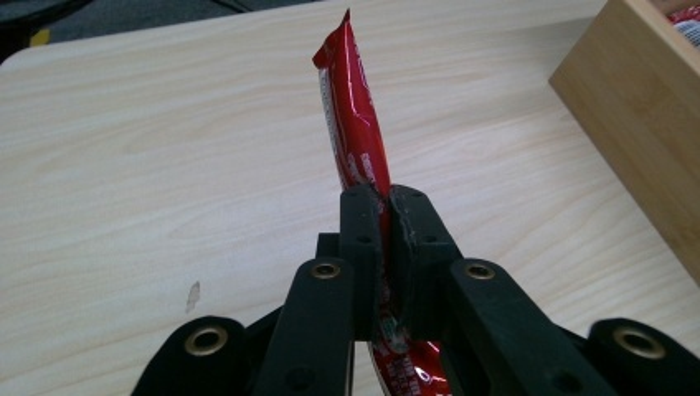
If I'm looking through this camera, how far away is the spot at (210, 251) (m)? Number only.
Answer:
0.203
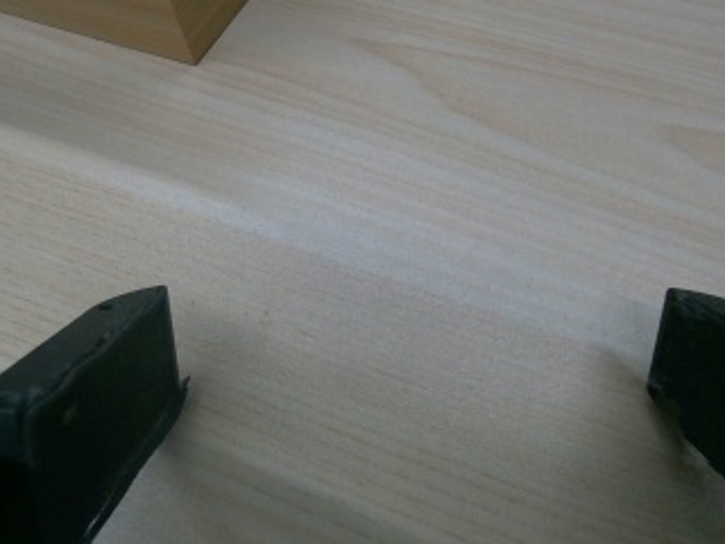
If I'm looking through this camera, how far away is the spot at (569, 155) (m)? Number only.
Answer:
0.126
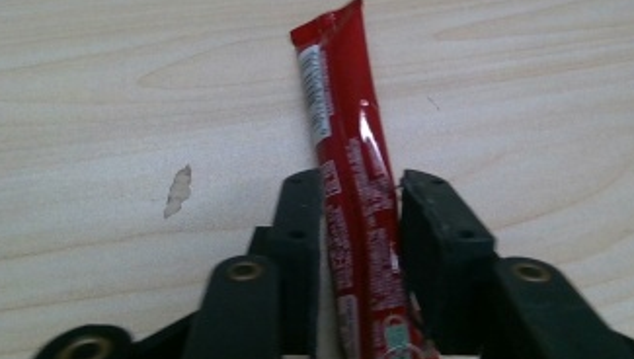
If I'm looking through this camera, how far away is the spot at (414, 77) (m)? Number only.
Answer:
0.142
